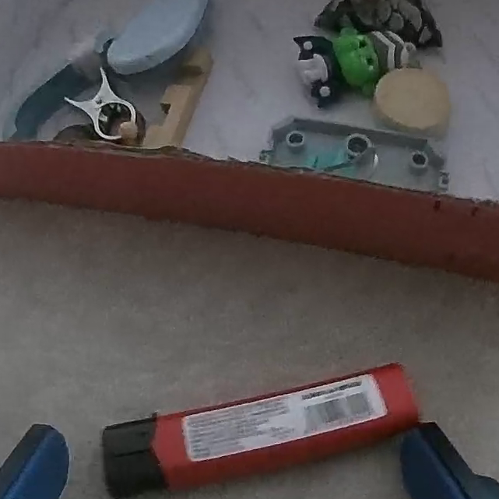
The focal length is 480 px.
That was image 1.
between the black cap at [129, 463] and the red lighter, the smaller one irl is the black cap.
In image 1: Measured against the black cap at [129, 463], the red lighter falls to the right in the image.
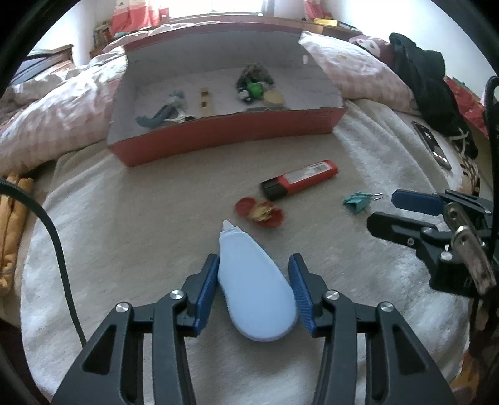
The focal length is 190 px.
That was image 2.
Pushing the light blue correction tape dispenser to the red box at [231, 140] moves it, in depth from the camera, farther
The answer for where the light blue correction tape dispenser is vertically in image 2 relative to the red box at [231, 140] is down.
